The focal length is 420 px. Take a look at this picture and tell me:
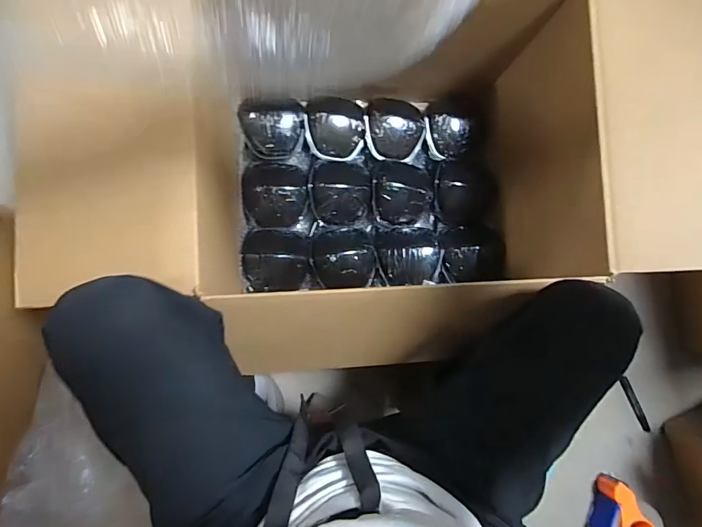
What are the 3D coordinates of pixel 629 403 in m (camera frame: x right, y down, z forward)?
(0.616, 0.308, 0.895)

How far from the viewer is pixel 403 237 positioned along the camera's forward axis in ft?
2.62

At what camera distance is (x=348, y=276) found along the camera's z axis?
0.81 metres

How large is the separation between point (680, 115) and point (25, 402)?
101.4 centimetres

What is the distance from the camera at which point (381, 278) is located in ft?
2.65

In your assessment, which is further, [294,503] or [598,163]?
[598,163]

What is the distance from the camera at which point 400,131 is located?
32.42 inches

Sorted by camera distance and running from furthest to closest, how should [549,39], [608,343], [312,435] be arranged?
1. [549,39]
2. [312,435]
3. [608,343]

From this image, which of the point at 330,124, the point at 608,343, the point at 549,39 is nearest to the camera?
the point at 608,343

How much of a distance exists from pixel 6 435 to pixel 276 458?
18.96 inches

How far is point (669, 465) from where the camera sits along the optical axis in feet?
2.90

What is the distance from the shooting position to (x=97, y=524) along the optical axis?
2.341ft

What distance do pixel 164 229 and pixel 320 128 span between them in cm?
42.5

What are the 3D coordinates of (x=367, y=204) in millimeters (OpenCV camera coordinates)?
(36, -117, 833)

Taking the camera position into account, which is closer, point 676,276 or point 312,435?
point 312,435

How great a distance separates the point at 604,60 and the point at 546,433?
48.6 cm

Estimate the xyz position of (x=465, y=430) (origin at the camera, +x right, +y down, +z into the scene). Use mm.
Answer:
(152, 219, 543)

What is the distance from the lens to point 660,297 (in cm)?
92.4

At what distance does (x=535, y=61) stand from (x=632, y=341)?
47.5 centimetres

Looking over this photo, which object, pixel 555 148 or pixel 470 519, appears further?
pixel 555 148

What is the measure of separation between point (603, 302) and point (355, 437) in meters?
0.32

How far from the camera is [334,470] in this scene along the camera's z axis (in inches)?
19.17

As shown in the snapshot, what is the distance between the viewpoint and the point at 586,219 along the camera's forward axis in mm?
584
